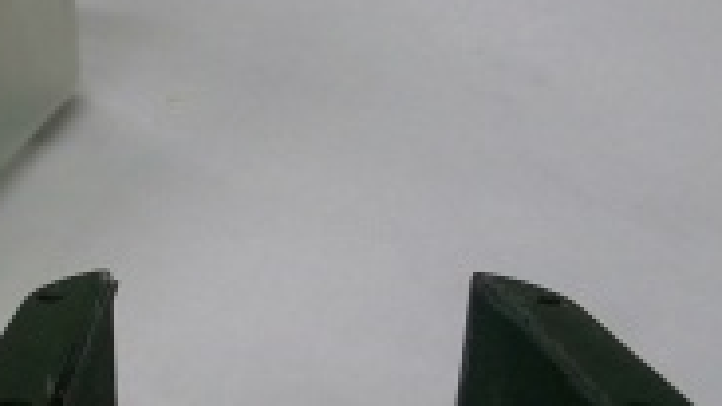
Point [218, 25] lies at roughly 29 cm from the camera.
Of point [645, 17] and point [5, 238], the more remote from the camera is point [645, 17].
In this photo, of point [349, 396] and point [29, 49], the one closer to the camera is point [349, 396].
The depth of point [664, 356] is 17 cm.
The distance from the camera to point [700, 297] is 19 cm.
The real-world distance between point [29, 49] and point [349, 396] is approximately 12 cm.
Measured point to point, point [700, 297] and point [5, 238] are 15 cm apart.
